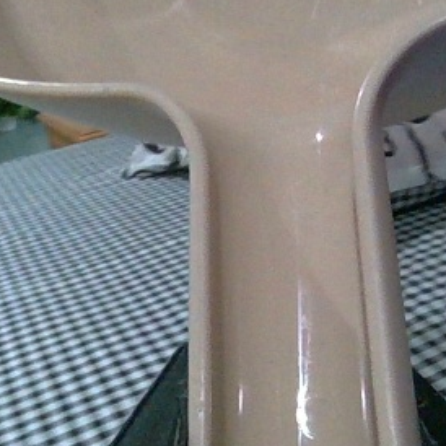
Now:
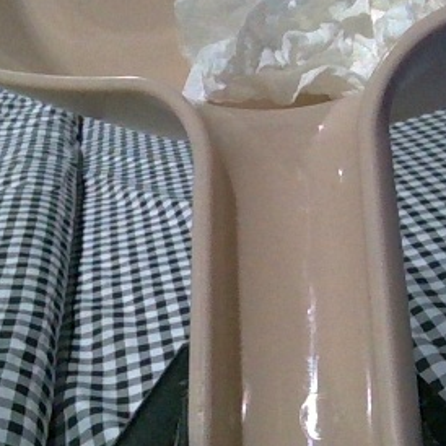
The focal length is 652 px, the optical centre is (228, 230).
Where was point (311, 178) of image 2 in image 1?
moved
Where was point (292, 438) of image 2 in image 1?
moved
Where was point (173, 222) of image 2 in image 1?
hidden
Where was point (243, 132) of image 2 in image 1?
moved
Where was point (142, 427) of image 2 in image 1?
on the gripper
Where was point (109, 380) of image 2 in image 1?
hidden
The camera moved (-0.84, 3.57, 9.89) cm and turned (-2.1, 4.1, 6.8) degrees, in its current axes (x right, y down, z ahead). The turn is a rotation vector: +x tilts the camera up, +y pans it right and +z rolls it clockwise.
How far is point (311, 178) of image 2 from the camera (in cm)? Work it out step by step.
In image 1: it moved, so can't triangulate
Depth ≈ 10.1 cm
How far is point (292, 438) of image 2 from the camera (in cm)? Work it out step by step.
In image 1: it moved, so can't triangulate
Depth ≈ 8.2 cm
